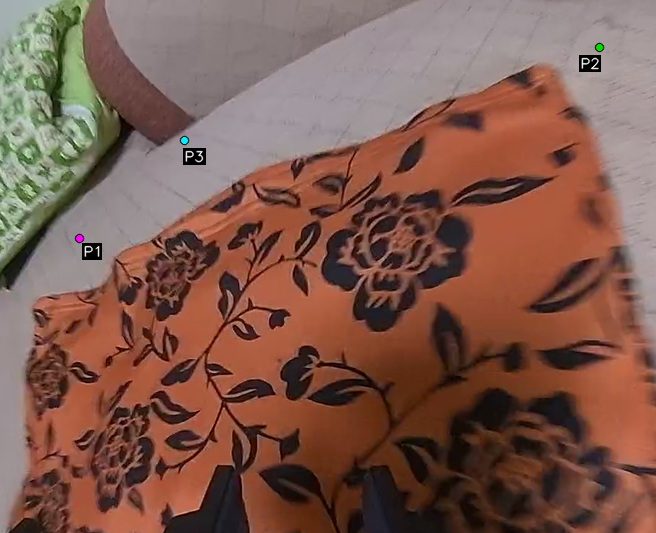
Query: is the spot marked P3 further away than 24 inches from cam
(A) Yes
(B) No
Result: B
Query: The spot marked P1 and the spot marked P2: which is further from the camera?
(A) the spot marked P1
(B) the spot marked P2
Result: A
